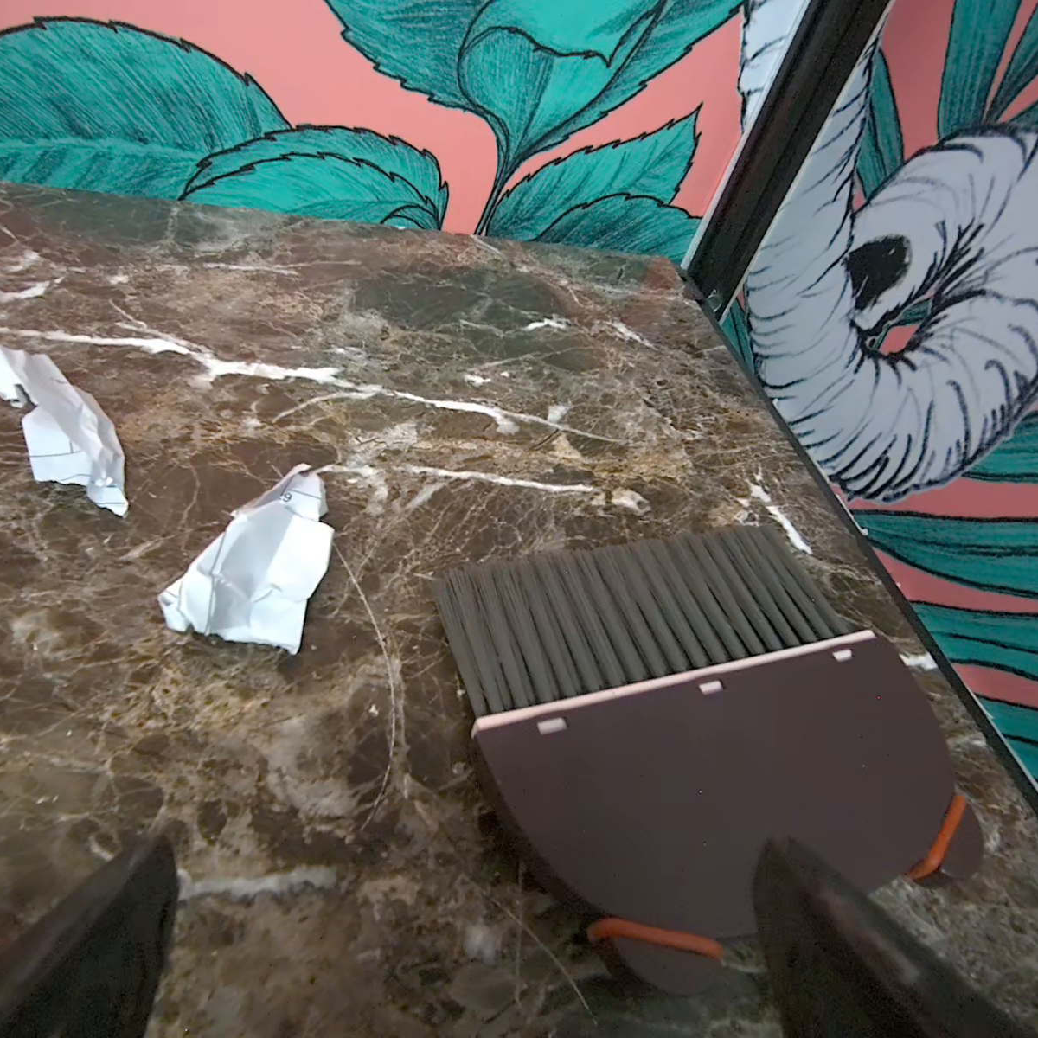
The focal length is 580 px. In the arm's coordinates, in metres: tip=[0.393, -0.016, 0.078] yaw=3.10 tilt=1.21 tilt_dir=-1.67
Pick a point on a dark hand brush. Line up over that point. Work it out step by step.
Dark hand brush: pixel (697, 772)
Spot straight below the gripper: (414, 952)
Offset right in the picture ≈ 0.077 m
Offset up in the picture ≈ 0.037 m
Picture right, in the arm's axes = (cos(yaw), sin(yaw)) = (cos(3.10), sin(3.10)) = (-0.999, 0.042)
Picture up, in the arm's axes = (-sin(yaw), cos(yaw)) = (-0.042, -0.999)
Move = offset right * picture right + offset up * picture up = 0.077 * (-0.999, 0.042) + 0.037 * (-0.042, -0.999) = (-0.078, -0.034) m
Goal = tip + move = (0.393, -0.016) + (-0.078, -0.034) = (0.315, -0.050) m
Length of the move = sqrt((-0.078)^2 + (-0.034)^2) = 0.085 m
Lined up before moving (within 0.02 m)? 0.085 >= 0.02, so no
